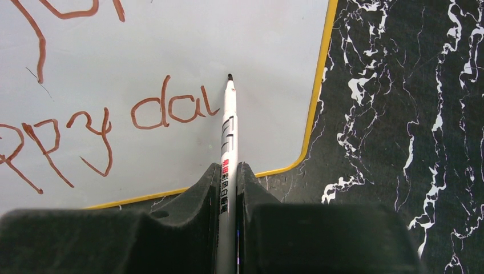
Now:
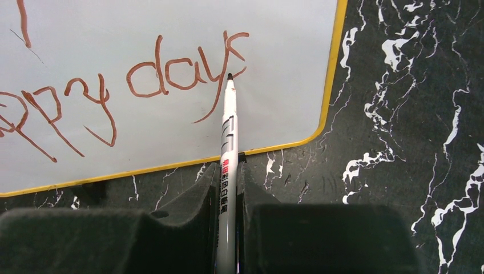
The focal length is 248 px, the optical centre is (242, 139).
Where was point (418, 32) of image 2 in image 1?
[376, 73]
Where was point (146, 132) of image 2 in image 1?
[142, 162]
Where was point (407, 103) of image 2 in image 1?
[371, 132]
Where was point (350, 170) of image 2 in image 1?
[328, 193]
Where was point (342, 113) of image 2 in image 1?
[318, 142]
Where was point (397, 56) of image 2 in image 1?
[361, 92]
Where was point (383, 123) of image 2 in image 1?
[354, 150]
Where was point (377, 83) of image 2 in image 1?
[346, 115]
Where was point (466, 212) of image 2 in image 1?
[425, 228]
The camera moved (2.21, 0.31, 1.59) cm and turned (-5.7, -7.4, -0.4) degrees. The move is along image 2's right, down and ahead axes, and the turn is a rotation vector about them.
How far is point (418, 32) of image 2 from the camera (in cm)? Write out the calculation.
In image 1: (376, 73)
Lens distortion: small
Without the rotation = (376, 73) rotated by (5.7, 7.4, 0.4) degrees = (427, 40)
Disparity in x = 427 − 418 = 9 px, too small to triangulate
Depth ≈ 29.1 cm
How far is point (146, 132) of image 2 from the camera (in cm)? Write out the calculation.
In image 1: (142, 162)
Lens distortion: small
Without the rotation = (142, 162) rotated by (5.7, 7.4, 0.4) degrees = (178, 136)
Disparity in x = 178 − 146 = 32 px
Pixels from centre = 178 − 242 = -64 px
Depth = (focal length × move right − pixels from centre × move ahead) ÷ disparity = (248 × 2.21 − (-64) × 1.59) ÷ 32 = (548.08 − (-101.76)) ÷ 32 = 649.84 ÷ 32 = 20.3 cm
